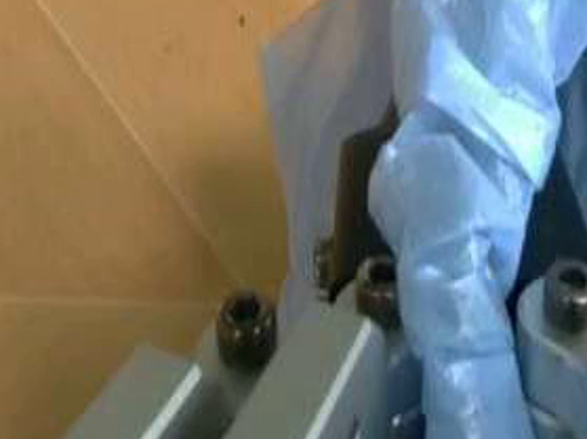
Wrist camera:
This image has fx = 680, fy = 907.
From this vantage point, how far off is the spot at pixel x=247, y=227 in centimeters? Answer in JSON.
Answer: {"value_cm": 43.2}
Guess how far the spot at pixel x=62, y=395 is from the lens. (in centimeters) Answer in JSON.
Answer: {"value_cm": 40.2}
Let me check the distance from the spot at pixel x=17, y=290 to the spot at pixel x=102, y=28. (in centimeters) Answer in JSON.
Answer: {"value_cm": 14.2}
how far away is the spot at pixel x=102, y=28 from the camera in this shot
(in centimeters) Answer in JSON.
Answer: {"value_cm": 47.4}
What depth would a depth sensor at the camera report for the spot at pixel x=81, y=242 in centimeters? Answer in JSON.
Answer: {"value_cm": 42.9}
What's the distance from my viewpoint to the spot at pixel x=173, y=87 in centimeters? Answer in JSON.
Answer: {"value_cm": 46.1}
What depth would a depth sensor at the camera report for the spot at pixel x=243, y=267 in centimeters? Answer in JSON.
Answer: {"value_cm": 42.3}
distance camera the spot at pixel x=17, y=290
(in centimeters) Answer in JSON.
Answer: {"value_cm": 42.0}
